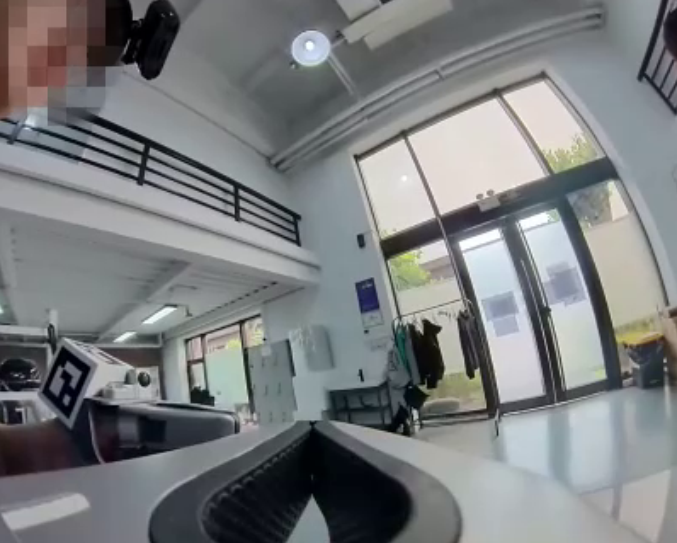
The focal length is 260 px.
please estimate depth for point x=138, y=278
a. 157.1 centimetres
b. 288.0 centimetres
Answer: b
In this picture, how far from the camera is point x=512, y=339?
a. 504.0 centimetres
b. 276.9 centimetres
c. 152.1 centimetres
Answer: b
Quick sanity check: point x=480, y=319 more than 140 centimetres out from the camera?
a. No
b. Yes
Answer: b
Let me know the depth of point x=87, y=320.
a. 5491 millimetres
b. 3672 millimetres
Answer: b
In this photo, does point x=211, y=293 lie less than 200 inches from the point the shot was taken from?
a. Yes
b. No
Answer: a
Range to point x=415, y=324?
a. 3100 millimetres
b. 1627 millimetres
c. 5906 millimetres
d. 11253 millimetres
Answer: a
